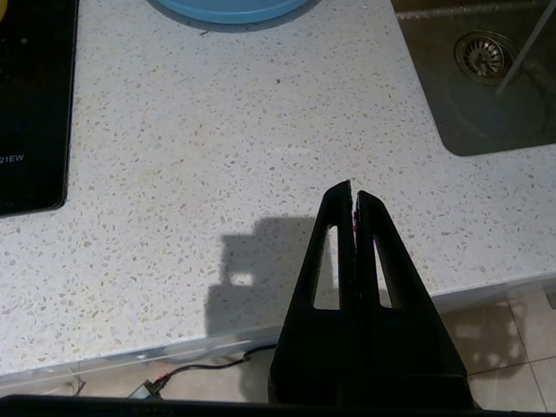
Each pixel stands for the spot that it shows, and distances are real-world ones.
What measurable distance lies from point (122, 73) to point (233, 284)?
19.3cm

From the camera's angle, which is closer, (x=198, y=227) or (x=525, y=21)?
(x=198, y=227)

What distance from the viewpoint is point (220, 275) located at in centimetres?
24.7

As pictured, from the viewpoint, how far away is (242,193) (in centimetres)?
26.8

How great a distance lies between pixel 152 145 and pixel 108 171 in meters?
0.035

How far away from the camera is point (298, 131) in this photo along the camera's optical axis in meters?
0.287

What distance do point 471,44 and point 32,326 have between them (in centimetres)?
68.7

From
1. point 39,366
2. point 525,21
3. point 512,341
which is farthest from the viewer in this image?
point 512,341

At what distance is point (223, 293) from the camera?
242 mm

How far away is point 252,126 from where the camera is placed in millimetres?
289

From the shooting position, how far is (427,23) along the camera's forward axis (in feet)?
2.031

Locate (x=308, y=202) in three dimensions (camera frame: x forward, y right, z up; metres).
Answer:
(0.264, 0.022, 0.003)

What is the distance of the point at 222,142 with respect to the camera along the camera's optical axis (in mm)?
284

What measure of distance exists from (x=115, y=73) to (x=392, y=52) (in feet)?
0.753

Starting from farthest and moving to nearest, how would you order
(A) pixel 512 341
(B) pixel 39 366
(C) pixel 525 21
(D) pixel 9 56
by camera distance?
(A) pixel 512 341, (C) pixel 525 21, (D) pixel 9 56, (B) pixel 39 366

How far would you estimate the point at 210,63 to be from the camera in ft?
1.027

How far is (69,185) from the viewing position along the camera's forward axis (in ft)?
0.895

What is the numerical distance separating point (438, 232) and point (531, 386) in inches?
37.83

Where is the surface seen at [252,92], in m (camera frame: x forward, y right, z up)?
(0.301, -0.019, 0.092)

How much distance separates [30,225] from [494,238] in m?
0.318

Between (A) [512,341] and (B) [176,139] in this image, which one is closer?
(B) [176,139]

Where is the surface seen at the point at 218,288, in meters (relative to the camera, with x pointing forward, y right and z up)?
(0.244, -0.038, -0.051)

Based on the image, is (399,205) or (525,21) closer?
(399,205)
